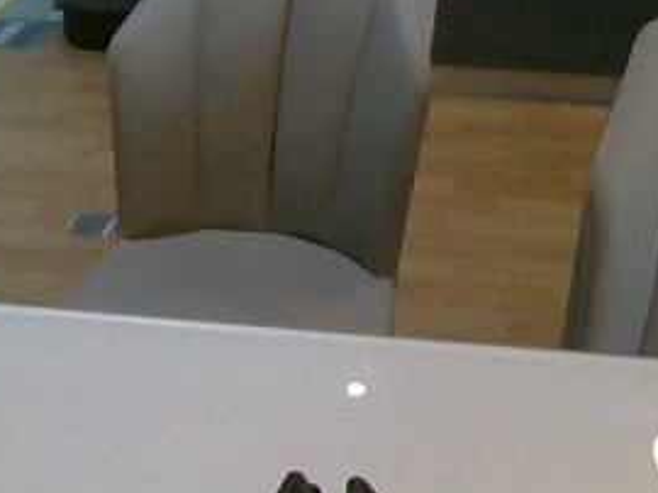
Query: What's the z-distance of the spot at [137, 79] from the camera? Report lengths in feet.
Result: approx. 4.7 feet
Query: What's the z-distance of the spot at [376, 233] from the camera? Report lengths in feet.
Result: approx. 4.8 feet
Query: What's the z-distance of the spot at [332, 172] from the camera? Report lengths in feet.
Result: approx. 5.0 feet
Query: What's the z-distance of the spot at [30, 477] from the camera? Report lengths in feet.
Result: approx. 2.0 feet
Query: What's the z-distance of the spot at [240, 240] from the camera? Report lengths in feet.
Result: approx. 5.1 feet
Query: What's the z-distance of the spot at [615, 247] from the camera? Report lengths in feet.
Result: approx. 3.7 feet
